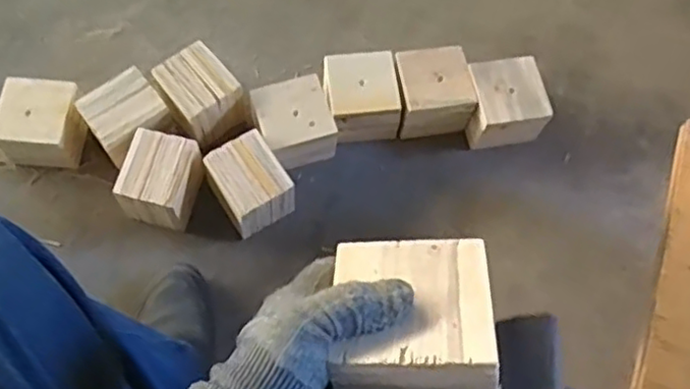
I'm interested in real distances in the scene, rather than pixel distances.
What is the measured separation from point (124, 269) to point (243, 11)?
44.6 centimetres

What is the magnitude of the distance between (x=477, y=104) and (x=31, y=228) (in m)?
0.61

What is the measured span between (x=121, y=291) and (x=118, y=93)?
253 millimetres

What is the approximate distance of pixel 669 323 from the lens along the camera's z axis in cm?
72.3

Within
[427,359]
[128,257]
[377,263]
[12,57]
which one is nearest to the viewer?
[427,359]

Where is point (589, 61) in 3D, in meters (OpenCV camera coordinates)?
(0.366, -0.199, 1.040)

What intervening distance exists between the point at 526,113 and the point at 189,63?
1.466 feet

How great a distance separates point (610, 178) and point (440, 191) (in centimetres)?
23.2

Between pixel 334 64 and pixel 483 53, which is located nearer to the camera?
pixel 334 64

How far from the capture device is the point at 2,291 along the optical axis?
14.89 inches

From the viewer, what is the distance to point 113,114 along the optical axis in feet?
2.80

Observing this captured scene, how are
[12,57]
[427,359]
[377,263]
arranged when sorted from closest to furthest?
[427,359]
[377,263]
[12,57]

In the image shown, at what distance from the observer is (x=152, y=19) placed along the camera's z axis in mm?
1029

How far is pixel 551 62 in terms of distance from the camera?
3.385 ft

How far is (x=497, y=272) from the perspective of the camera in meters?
0.90

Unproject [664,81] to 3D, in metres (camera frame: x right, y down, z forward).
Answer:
(0.471, -0.166, 1.032)

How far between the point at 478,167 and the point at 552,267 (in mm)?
163

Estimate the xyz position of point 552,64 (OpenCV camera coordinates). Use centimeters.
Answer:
(30.8, -19.4, 103.1)

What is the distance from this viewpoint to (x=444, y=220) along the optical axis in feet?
3.05

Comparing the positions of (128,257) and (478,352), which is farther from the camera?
(128,257)

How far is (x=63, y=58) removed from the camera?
1.00 m

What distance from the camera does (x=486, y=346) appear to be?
36.9 cm

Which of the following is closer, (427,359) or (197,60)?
(427,359)
